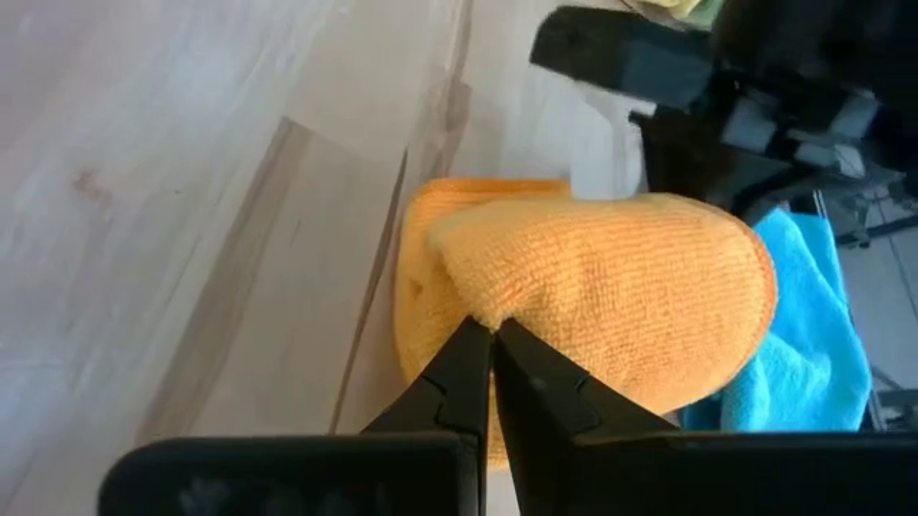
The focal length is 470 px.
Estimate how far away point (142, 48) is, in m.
0.130
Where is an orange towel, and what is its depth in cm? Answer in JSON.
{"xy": [633, 278], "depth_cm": 11.9}
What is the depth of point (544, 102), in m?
0.242
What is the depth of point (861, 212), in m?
3.426
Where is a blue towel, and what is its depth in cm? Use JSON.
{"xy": [798, 392], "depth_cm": 26.2}
